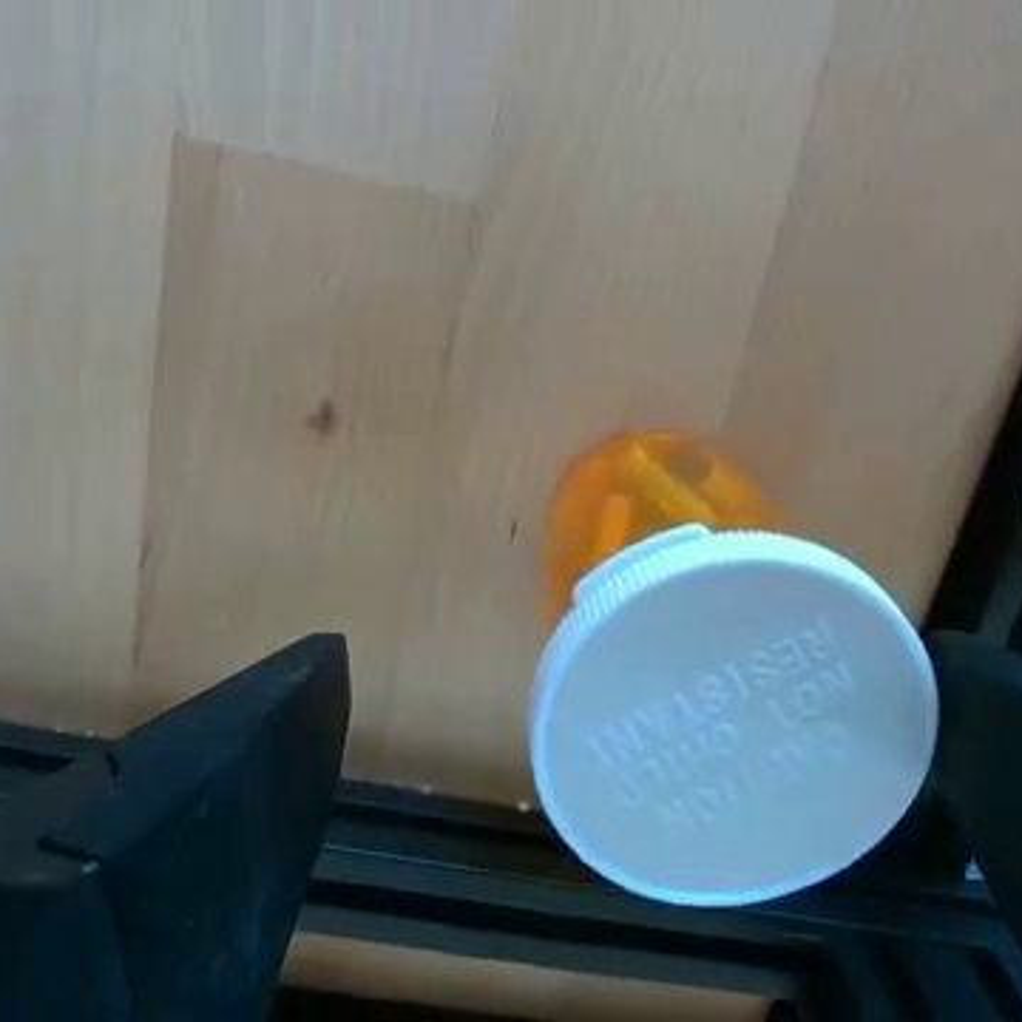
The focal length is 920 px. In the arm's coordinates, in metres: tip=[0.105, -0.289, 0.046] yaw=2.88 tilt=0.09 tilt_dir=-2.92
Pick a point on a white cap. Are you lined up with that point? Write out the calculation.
White cap: at (733, 711)
Spot straight below the gripper: (627, 678)
Error right in the image ≈ 0.009 m
Error up in the image ≈ 0.002 m
Image right, in the arm's axes = (cos(yaw), sin(yaw)) = (cos(2.88), sin(2.88)) = (-0.966, 0.259)
Image up, in the arm's axes = (-sin(yaw), cos(yaw)) = (-0.259, -0.966)
Move = error right × image right + error up × image up = 0.009 × (-0.966, 0.259) + 0.002 × (-0.259, -0.966) = (-0.009, 0.000) m
New position = tip + move = (0.105, -0.289) + (-0.009, 0.000) = (0.096, -0.289) m
Length of the move = √((-0.009)² + 0.000²) = 0.009 m
Lined up (within 0.02 m)? 0.009 < 0.02, so yes
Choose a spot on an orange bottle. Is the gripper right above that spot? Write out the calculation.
Orange bottle: at (651, 481)
Spot straight below the gripper: (627, 678)
Error right in the image ≈ 0.013 m
Error up in the image ≈ 0.011 m
Image right, in the arm's axes = (cos(yaw), sin(yaw)) = (cos(2.88), sin(2.88)) = (-0.966, 0.259)
Image up, in the arm's axes = (-sin(yaw), cos(yaw)) = (-0.259, -0.966)
Move = error right × image right + error up × image up = 0.013 × (-0.966, 0.259) + 0.011 × (-0.259, -0.966) = (-0.015, -0.007) m
New position = tip + move = (0.105, -0.289) + (-0.015, -0.007) = (0.090, -0.296) m
Length of the move = √((-0.015)² + (-0.007)²) = 0.017 m
Lined up (within 0.02 m)? 0.017 < 0.02, so yes
